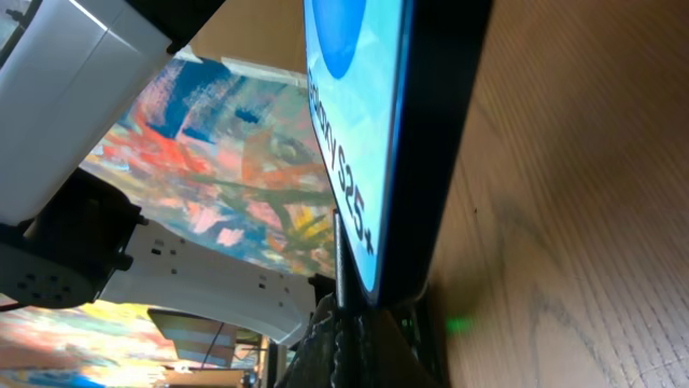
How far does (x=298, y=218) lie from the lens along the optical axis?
129.5cm

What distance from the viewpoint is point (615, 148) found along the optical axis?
0.243m

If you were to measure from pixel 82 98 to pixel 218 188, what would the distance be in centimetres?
99.4

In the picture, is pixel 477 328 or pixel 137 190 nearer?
pixel 477 328

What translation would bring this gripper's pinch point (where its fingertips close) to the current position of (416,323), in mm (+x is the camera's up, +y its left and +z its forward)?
(-126, -92, 332)

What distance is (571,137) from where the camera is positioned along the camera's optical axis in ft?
0.915

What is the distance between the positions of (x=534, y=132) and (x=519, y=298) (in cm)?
15.0

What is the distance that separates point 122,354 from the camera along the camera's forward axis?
296.3 cm

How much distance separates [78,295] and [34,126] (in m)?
0.138

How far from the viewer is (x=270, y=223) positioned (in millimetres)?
1318

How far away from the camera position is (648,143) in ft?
0.732

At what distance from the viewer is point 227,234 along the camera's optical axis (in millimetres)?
1373

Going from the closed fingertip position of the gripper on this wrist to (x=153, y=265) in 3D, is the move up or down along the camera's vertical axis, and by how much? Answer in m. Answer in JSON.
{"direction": "down", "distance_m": 0.027}

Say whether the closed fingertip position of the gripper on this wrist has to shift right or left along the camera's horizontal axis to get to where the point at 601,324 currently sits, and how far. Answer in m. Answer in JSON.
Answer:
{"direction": "right", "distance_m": 0.178}

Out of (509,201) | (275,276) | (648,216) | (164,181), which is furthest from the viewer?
(164,181)

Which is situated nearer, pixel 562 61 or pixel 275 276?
pixel 562 61

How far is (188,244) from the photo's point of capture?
1.064ft

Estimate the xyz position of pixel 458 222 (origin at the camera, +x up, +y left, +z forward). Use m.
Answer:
(-0.036, -0.138, 0.413)

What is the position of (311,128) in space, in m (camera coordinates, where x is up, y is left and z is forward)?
(0.171, 0.080, 0.940)

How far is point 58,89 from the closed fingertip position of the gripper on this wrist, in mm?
186

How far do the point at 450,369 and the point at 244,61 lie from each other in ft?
2.316

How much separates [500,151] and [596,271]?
0.495 ft

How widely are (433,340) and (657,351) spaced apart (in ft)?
0.802

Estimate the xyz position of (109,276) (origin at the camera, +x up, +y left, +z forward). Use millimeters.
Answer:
(-66, 182, 271)

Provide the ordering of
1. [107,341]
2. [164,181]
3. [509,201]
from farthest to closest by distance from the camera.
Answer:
[107,341] > [164,181] > [509,201]

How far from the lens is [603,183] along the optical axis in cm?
24.8

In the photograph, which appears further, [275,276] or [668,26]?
[275,276]
